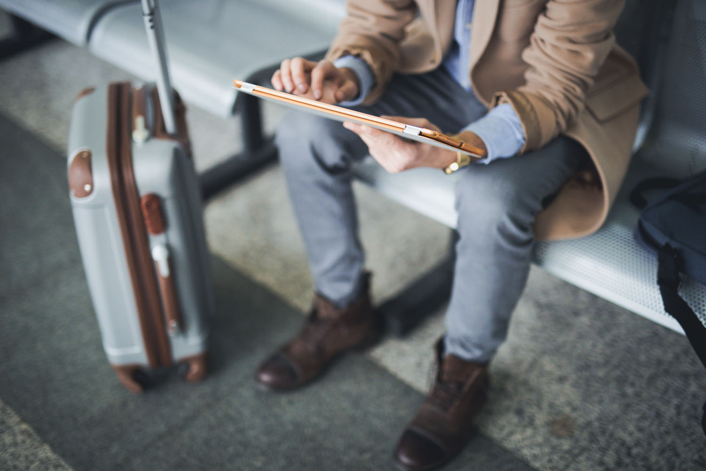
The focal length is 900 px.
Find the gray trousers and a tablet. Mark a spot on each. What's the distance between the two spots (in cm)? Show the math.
Gray trousers: at (477, 205), depth ≈ 124.5 cm
Tablet: at (360, 118), depth ≈ 106.4 cm
Offset across the image ≈ 18.9 cm
Depth offset = 124.5 − 106.4 = 18.1 cm
Distance = √(offset across the image² + depth offset²) = √(18.9² + 18.1²) = 26.2 cm
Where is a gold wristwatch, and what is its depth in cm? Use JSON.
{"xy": [462, 156], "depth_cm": 121.2}
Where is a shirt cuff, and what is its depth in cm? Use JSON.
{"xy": [499, 133], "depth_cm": 122.0}
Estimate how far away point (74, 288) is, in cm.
165.6
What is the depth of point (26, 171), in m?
1.964
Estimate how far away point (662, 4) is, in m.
1.379
